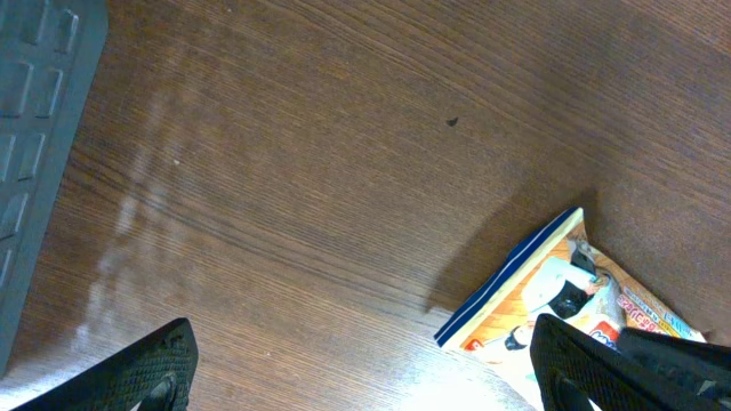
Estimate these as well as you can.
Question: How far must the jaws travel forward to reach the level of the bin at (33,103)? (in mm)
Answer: approximately 121 millimetres

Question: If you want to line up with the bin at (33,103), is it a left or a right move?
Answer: left

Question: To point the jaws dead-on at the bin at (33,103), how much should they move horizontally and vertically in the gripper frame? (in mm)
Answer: 171 millimetres left, 37 millimetres up

